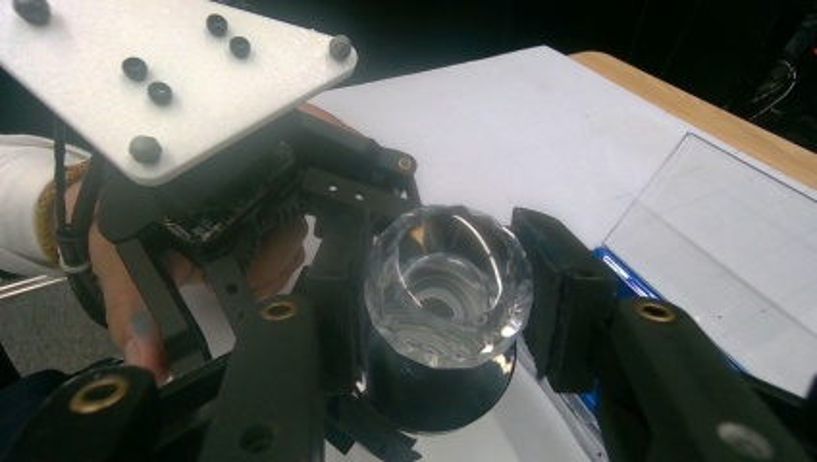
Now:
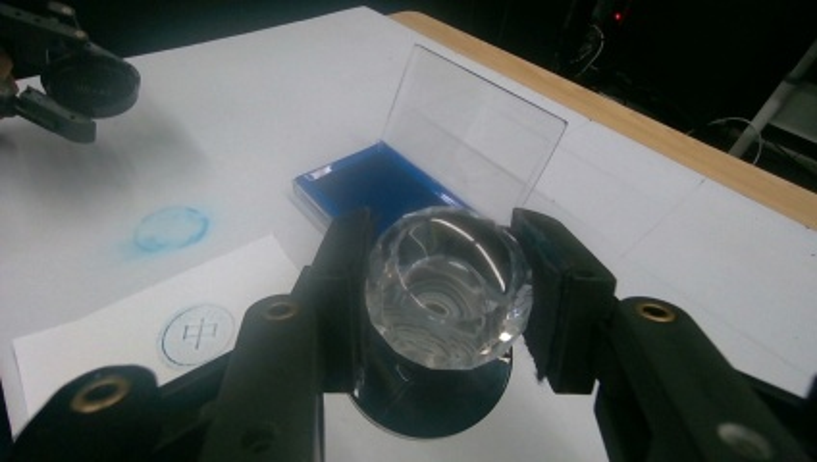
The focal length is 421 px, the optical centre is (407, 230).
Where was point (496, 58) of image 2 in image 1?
[714, 120]
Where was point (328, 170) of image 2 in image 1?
hidden
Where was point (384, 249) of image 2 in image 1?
on the gripper
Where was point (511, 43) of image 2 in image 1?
[676, 78]
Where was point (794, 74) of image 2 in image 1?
out of view
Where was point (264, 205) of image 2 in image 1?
hidden
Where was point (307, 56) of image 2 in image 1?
[487, 105]
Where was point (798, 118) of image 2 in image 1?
out of view
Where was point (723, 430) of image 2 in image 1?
on the gripper
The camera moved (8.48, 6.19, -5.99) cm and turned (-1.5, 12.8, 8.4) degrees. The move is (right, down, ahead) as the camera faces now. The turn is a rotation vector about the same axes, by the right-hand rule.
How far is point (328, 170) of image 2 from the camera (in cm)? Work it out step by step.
Same point in image 1: hidden, so can't triangulate
Depth ≈ 32.8 cm
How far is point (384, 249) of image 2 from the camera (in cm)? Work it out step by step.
Same point in image 1: it moves with the camera, so can't triangulate
Depth ≈ 9.0 cm
